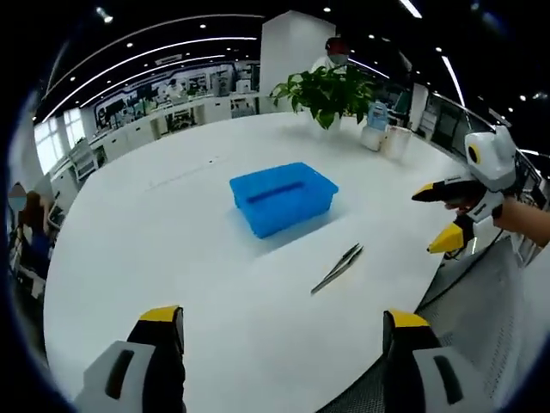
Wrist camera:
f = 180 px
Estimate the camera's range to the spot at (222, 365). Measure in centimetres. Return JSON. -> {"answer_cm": 15.4}
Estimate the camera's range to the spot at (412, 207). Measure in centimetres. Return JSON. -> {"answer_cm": 38.7}
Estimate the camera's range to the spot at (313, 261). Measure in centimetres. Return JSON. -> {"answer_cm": 27.0}
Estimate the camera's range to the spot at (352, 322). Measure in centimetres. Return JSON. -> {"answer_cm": 20.1}
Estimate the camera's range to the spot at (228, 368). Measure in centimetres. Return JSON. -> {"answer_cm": 15.2}
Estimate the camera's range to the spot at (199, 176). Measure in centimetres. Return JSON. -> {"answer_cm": 43.3}
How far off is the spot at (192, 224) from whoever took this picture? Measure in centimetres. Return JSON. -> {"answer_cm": 31.2}
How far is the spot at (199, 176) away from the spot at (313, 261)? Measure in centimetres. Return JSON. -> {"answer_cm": 36.0}
